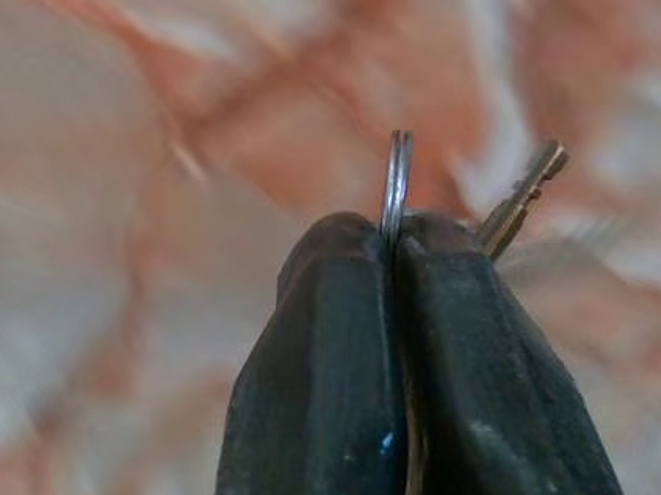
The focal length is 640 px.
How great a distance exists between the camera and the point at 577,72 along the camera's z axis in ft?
0.51

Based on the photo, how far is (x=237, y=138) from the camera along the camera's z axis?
13.3cm

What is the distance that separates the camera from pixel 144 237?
13.8cm

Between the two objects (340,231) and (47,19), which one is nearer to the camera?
(340,231)

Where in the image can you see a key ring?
(397, 185)

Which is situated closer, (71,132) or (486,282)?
(486,282)

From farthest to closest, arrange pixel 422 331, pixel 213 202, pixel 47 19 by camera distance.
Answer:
pixel 213 202 > pixel 47 19 > pixel 422 331

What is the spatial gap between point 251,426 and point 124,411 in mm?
110

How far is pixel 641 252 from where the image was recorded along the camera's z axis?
0.635 feet

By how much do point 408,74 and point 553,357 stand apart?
0.09 m

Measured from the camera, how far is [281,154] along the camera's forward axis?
13.8 cm

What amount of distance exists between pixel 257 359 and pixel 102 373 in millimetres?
98

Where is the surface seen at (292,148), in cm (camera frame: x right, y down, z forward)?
(-0.8, -2.2, 13.8)

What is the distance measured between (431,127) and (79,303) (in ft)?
0.29

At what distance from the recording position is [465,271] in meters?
0.07

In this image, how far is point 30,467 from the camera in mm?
157

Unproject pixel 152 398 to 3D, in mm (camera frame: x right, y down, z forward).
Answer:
(-44, 38, 160)

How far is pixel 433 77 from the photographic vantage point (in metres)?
0.14
